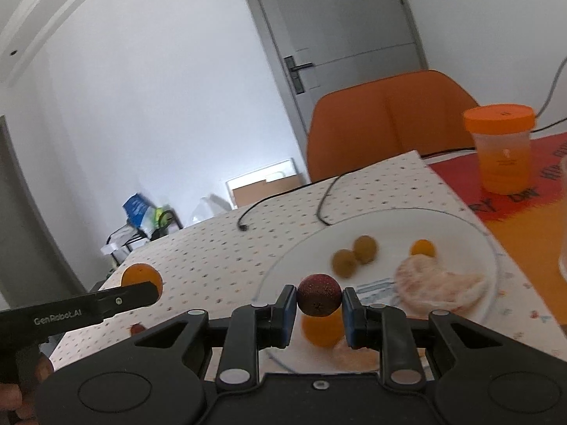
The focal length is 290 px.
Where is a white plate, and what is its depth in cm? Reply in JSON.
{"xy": [462, 234], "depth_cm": 24.3}
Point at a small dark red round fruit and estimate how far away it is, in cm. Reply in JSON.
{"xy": [319, 295], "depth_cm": 13.3}
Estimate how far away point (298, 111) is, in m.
1.612
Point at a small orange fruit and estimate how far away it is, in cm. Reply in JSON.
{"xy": [423, 248], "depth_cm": 25.6}
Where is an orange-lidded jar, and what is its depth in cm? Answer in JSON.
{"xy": [501, 148], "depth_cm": 30.4}
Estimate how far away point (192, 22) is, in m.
1.345
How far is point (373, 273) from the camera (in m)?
0.282
